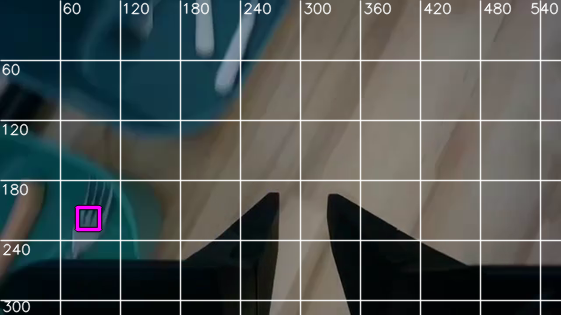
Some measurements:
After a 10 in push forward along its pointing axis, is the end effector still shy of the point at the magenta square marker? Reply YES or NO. NO.
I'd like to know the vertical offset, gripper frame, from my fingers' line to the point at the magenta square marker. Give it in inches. Down: 3 in.
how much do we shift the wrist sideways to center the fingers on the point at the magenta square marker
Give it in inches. Left: 7 in.
